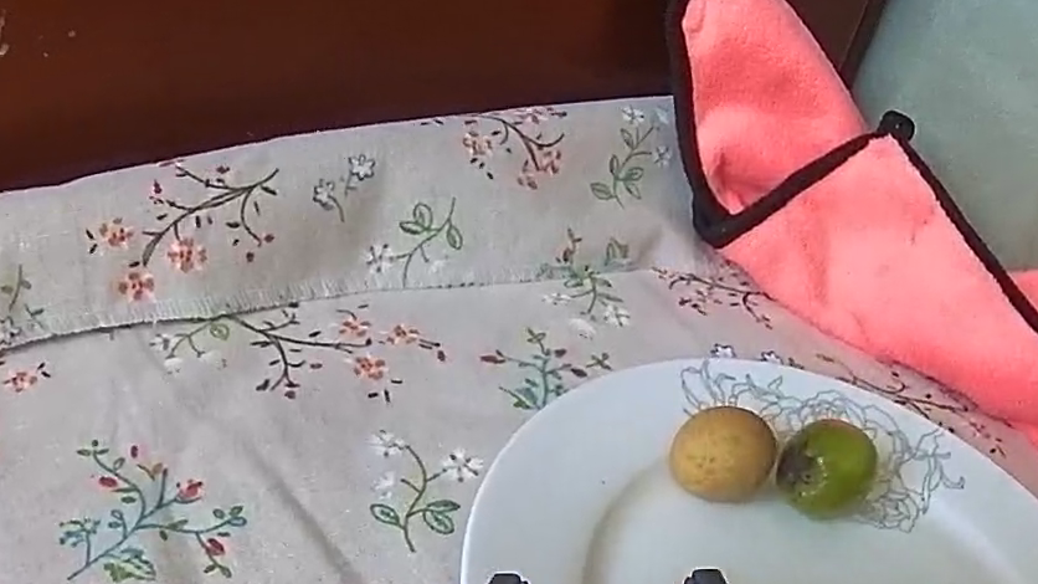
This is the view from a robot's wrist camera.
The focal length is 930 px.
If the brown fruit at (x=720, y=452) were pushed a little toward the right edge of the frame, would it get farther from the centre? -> yes
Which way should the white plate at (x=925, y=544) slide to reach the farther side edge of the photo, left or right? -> left
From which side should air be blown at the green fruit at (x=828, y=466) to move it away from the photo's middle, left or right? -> left
